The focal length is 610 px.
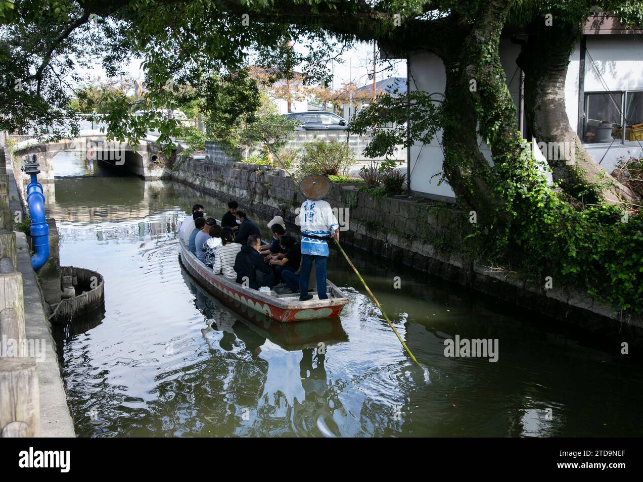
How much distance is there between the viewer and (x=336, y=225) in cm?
892

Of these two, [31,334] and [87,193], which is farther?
[87,193]

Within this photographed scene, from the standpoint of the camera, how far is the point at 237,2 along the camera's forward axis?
9.12m

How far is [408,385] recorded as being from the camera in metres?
7.13

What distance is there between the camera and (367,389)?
7.02 metres

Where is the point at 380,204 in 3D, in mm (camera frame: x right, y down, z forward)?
(1368, -839, 14194)

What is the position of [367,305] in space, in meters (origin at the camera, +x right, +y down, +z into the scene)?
(0.78, 1.11, 10.47)

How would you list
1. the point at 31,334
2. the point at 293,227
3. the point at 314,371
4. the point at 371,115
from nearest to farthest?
the point at 31,334 → the point at 314,371 → the point at 371,115 → the point at 293,227

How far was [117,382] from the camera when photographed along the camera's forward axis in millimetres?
7346

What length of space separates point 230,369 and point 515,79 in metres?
7.59

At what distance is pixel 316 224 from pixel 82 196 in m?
20.6

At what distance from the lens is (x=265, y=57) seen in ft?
43.6

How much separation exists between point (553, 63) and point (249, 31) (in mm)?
5437

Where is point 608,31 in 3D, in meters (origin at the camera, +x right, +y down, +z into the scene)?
(5.13, -3.74, 10.90)

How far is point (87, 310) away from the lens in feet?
32.4

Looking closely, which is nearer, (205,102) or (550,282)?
(550,282)

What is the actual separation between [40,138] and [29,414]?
1255cm

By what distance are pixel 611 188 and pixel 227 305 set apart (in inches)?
251

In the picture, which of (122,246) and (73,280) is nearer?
(73,280)

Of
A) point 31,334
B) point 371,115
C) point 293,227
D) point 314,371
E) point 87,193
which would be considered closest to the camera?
point 31,334

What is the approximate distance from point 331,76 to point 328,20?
12.1 ft

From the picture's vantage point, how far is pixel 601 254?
8099 mm

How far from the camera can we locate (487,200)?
1001cm
